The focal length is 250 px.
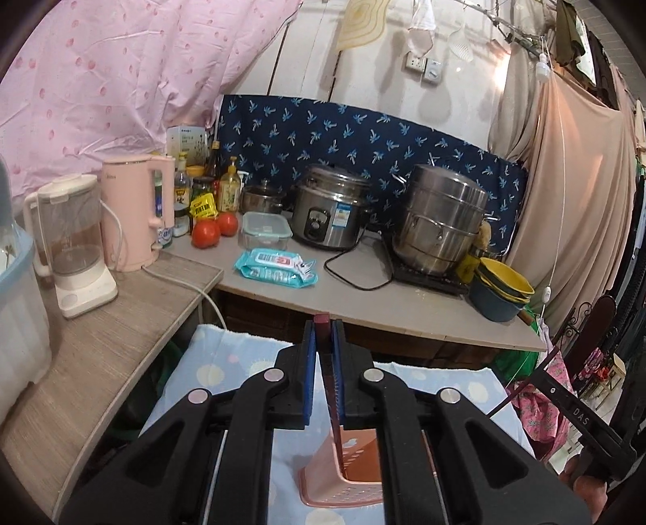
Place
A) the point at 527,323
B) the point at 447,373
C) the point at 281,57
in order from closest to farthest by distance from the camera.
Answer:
the point at 447,373 → the point at 527,323 → the point at 281,57

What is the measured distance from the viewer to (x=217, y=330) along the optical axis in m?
0.436

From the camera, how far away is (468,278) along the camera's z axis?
0.836m

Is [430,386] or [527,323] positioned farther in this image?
[527,323]

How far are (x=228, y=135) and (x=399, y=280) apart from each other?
94.3cm

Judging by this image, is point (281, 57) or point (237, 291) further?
point (281, 57)

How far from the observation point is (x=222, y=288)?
540mm

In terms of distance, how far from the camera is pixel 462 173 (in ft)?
3.012

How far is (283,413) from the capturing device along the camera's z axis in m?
0.065

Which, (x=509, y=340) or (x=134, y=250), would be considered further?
(x=509, y=340)

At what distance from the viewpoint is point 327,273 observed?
700 millimetres

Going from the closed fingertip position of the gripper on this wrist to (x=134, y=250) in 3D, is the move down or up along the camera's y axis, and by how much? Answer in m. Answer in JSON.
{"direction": "up", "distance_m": 0.060}

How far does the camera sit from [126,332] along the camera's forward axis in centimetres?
30.0

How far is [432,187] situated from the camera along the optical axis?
0.653 metres

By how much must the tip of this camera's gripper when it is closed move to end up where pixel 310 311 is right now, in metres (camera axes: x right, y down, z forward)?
(-0.029, 0.075, 0.415)

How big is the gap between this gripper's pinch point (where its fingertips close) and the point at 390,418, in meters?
0.076

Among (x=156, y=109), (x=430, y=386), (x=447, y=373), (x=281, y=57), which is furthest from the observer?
(x=281, y=57)

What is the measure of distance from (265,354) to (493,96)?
1.459 metres

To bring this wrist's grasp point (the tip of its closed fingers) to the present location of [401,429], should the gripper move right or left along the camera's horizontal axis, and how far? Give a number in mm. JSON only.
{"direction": "right", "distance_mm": 21}

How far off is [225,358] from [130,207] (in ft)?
1.161

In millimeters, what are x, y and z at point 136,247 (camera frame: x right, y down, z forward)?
(-405, -32, 425)

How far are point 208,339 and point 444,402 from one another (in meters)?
0.436

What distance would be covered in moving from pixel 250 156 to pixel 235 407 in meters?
1.120

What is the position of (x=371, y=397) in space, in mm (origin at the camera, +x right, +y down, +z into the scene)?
(16, 45, 72)

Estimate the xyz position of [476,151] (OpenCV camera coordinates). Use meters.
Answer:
(0.674, -0.487, 0.868)

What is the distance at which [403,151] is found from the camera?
0.912 m

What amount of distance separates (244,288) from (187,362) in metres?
0.232
